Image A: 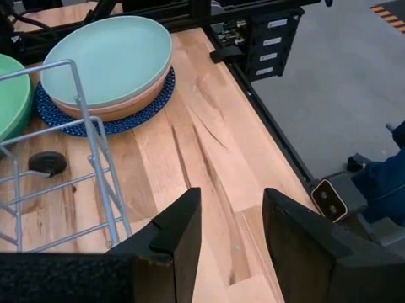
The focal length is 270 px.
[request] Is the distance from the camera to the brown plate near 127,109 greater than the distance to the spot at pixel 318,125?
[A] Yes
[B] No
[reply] B
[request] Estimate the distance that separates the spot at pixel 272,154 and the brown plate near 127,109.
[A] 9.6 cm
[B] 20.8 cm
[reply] B
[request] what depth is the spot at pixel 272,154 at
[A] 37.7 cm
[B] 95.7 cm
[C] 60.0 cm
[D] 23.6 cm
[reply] A
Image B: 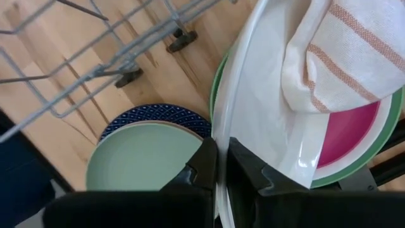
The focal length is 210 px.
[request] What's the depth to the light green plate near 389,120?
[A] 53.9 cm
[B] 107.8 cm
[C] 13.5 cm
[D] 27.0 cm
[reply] D
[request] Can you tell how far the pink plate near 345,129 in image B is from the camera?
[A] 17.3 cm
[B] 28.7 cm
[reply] B
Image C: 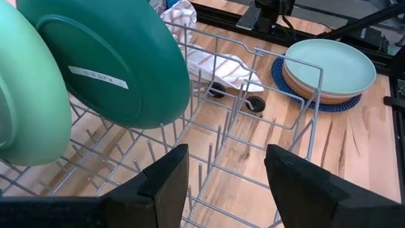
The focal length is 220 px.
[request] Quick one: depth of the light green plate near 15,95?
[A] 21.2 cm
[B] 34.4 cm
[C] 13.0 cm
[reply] A
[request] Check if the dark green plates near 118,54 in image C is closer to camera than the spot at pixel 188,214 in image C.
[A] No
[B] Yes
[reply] B
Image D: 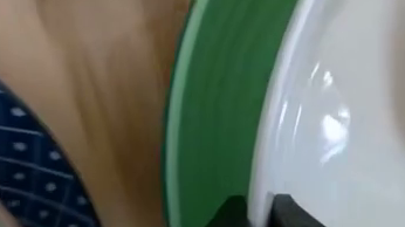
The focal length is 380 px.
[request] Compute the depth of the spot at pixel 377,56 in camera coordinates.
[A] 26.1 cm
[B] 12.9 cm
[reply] B
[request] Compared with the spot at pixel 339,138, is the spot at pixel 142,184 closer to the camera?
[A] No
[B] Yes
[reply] A
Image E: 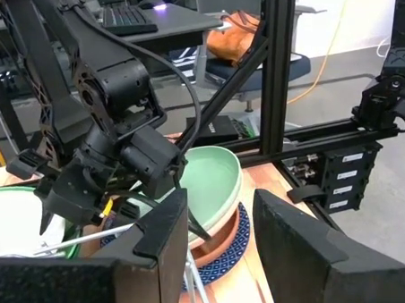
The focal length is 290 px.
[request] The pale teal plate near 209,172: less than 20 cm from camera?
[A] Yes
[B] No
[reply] B
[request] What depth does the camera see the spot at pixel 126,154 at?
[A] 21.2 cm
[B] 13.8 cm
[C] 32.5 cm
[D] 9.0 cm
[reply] C
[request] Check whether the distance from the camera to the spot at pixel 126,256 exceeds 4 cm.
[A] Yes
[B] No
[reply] A
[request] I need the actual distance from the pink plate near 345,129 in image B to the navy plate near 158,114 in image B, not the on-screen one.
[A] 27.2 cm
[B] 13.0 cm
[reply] A
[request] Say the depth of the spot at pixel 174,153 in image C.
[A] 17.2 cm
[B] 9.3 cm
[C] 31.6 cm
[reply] B
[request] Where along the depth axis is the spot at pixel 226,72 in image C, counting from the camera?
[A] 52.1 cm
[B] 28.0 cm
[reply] A
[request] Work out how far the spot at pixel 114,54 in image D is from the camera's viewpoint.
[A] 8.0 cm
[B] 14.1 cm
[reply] B
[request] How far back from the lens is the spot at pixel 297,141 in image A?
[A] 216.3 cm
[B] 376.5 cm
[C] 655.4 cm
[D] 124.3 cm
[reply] D
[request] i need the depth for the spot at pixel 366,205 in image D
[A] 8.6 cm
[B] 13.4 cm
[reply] B
